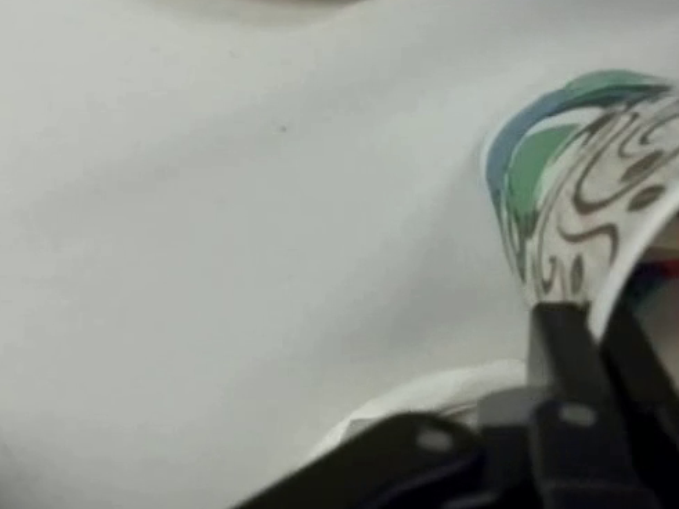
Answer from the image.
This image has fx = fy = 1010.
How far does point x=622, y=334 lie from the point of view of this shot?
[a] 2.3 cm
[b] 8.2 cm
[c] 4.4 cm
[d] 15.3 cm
d
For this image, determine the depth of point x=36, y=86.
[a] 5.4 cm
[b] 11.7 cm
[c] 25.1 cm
c
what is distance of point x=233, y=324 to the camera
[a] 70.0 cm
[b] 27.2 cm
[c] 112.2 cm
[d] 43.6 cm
b
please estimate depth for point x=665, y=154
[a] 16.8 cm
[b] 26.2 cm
a
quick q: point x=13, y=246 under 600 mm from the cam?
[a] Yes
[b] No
a
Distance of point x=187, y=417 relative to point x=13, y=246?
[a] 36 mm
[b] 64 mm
b
